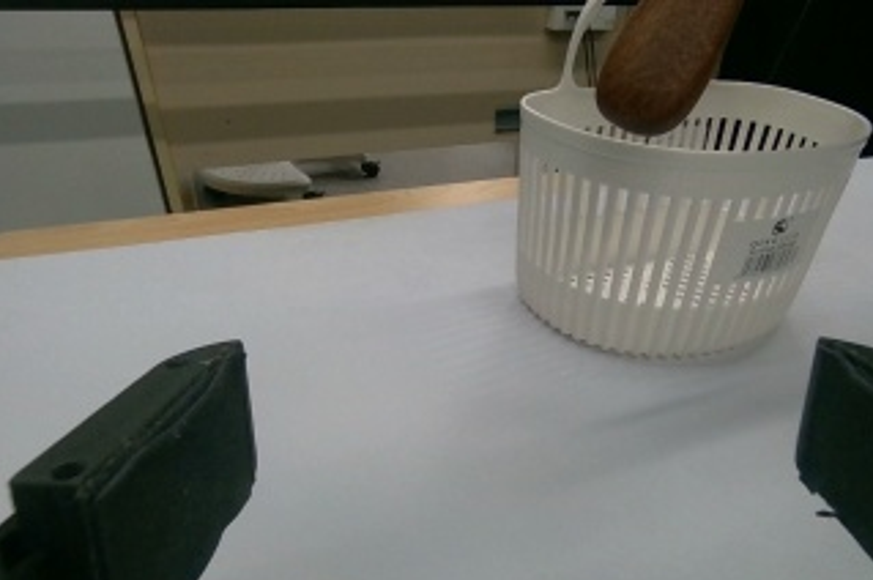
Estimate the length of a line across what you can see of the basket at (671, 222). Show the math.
True span ≈ 14.5 cm
Edges: (521, 140), (809, 267)
Span in the image = √((809 − 521)² + (267 − 140)²) = 315 px
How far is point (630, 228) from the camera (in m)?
0.244
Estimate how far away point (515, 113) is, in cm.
155.0
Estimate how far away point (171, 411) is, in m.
0.071
